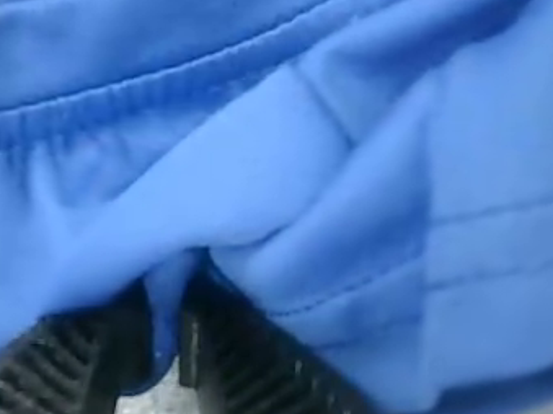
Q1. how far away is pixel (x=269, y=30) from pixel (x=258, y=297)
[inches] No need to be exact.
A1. 2 inches

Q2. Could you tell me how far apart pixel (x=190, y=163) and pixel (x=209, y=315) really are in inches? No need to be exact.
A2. 1 inch

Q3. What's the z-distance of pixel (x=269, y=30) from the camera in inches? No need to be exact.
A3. 5 inches

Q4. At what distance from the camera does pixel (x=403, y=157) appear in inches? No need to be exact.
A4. 4 inches

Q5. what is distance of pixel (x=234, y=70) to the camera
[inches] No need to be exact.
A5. 5 inches

